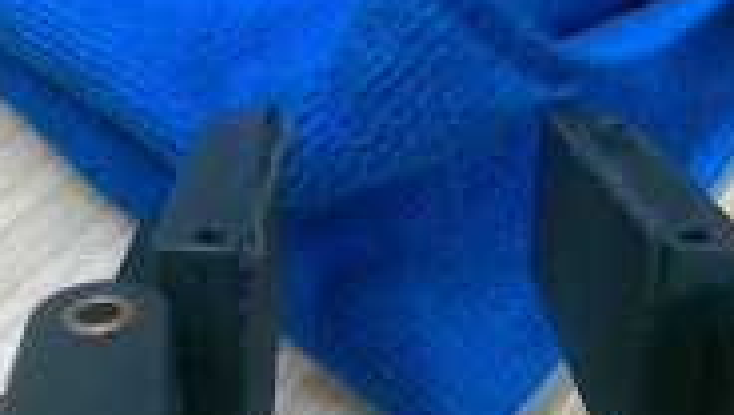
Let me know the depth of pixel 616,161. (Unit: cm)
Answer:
About 8.6 centimetres
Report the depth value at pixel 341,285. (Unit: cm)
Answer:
About 12.8 centimetres
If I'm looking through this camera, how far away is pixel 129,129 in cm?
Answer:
About 14.4 centimetres
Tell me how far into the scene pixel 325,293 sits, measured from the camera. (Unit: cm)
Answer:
About 12.7 centimetres
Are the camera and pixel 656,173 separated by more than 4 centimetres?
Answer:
Yes
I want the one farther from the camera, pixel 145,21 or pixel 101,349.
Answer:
Pixel 145,21
